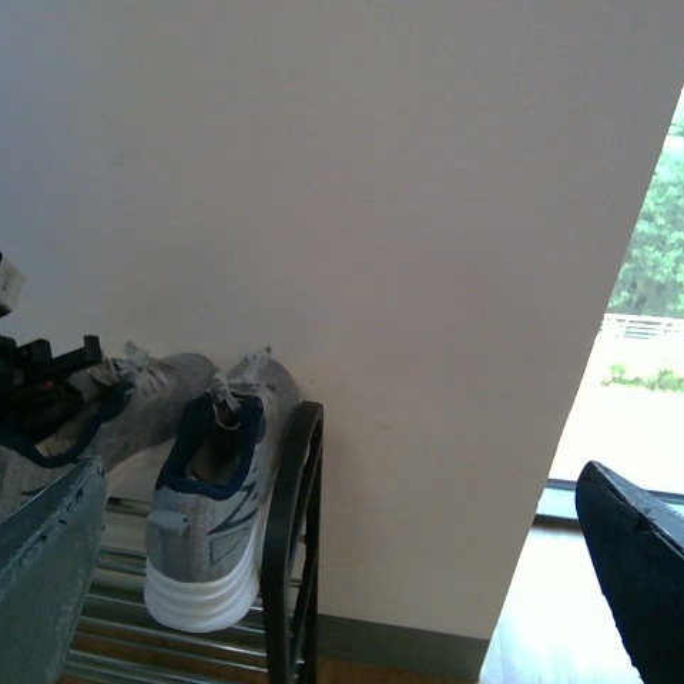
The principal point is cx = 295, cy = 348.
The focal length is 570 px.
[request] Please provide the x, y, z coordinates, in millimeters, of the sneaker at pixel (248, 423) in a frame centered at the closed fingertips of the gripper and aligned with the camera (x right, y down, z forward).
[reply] (-44, 36, 344)
